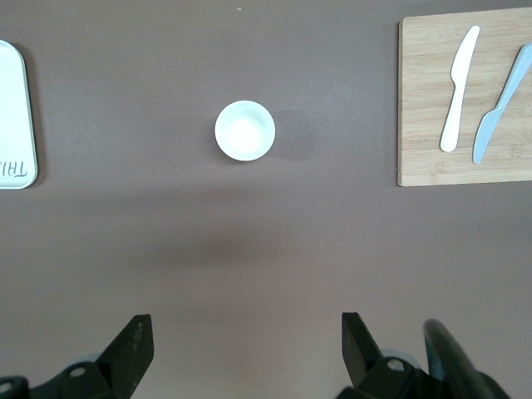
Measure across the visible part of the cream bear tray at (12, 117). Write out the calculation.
Physical size ≈ 20.7 cm
Opposite edges: (19, 51), (19, 189)
Size in the image = 189 - 51 = 138 px
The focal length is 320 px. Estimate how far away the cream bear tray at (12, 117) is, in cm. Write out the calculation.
Depth = focal length × physical size / size in the image = 320 × 20.7 / 138 = 48.0 cm
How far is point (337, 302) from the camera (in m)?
0.533
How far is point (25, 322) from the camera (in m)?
0.555
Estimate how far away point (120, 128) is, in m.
0.494
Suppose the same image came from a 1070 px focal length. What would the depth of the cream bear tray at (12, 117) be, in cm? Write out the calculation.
Depth = focal length × physical size / size in the image = 1070 × 20.7 / 138 = 160.5 cm
